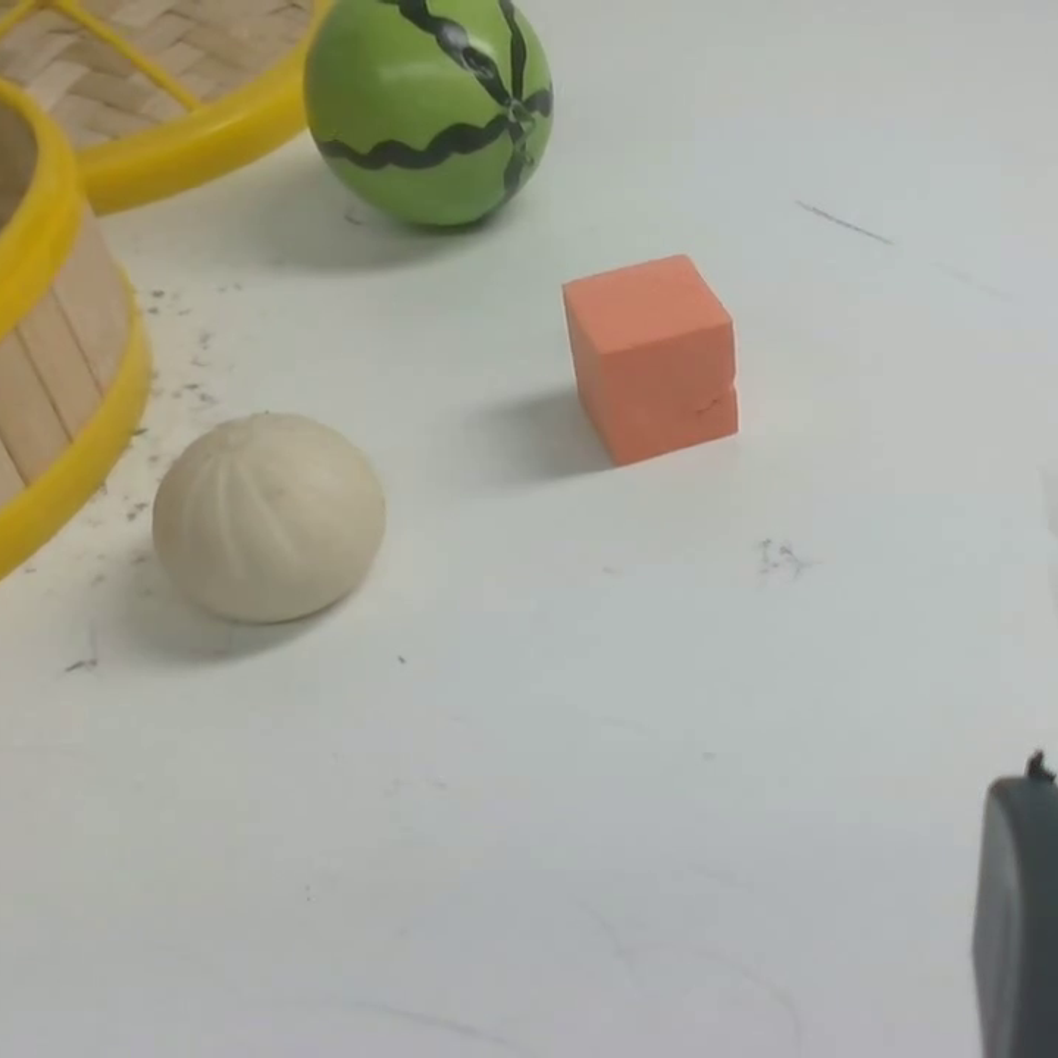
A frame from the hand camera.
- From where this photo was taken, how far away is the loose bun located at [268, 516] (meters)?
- Approximately 0.282 m.
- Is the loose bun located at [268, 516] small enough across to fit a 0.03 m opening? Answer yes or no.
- No.
